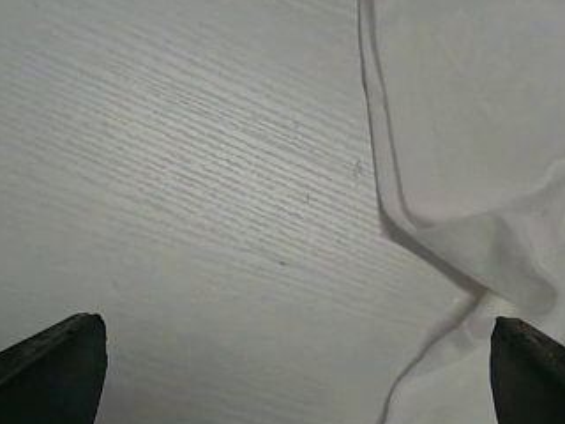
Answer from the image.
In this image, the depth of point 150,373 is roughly 10.7 inches.
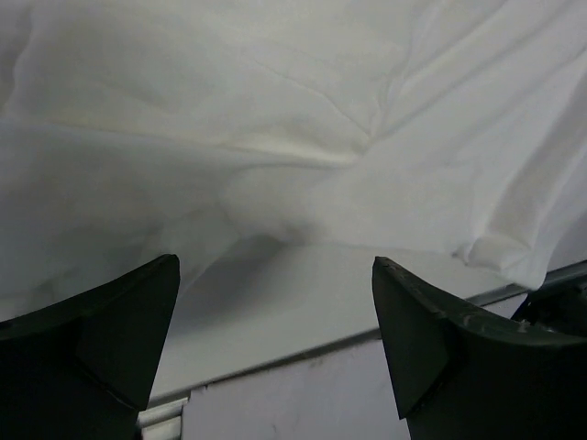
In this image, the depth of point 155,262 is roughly 5.2 inches.
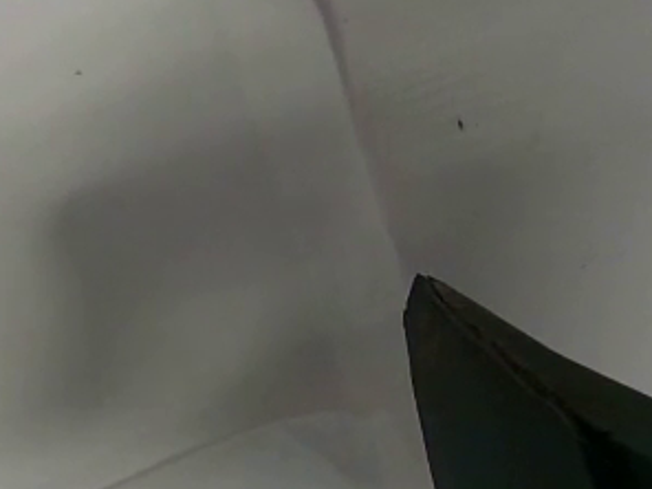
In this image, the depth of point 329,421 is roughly 8.2 inches.
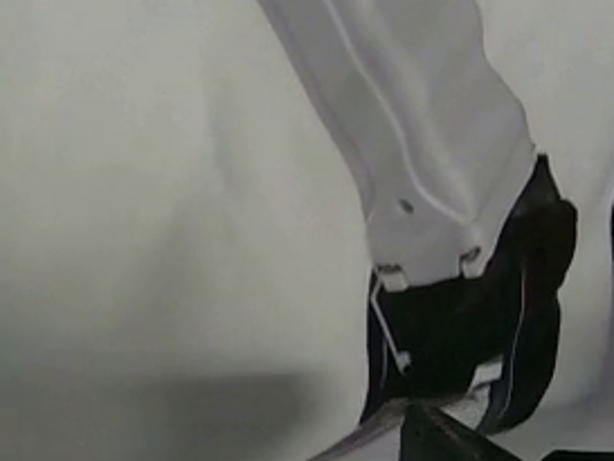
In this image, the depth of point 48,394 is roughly 5.8 inches.
